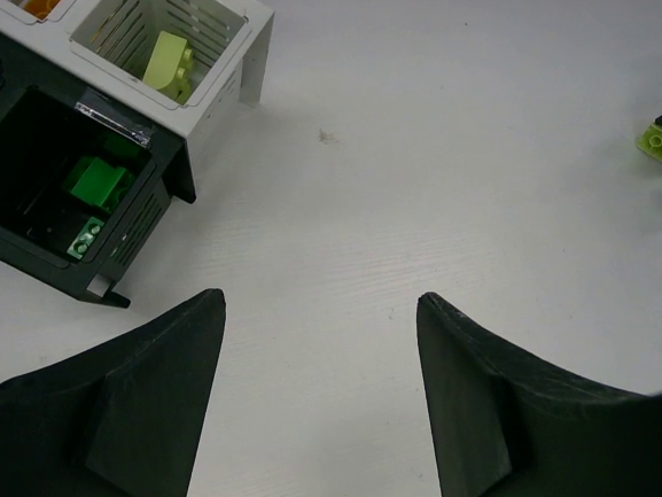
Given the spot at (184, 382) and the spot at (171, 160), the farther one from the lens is the spot at (171, 160).
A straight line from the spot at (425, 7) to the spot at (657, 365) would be 45 cm long.
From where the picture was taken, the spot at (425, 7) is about 47 cm away.
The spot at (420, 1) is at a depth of 47 cm.
